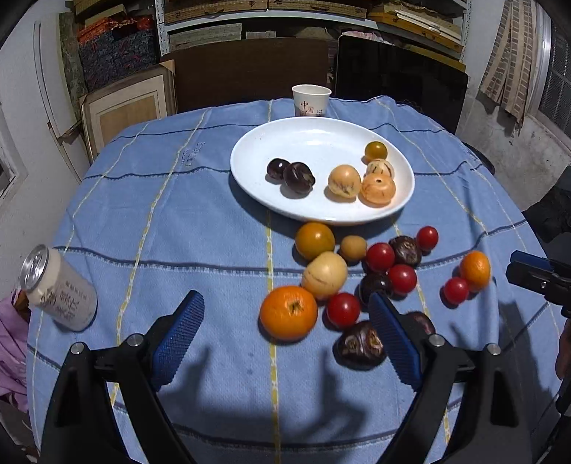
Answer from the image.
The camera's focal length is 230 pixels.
Of point x=182, y=106 and point x=162, y=312, which sits deeper in the scene?
Point x=182, y=106.
I want the one farther from the camera, point x=140, y=224 or point x=218, y=361.
Point x=140, y=224.
Depth to point x=172, y=95, please.
92.1 cm.
How far away from the viewer does point x=337, y=287 sit?
17.9 cm.
How far away from the viewer does point x=329, y=425 sit?
13.0 cm.
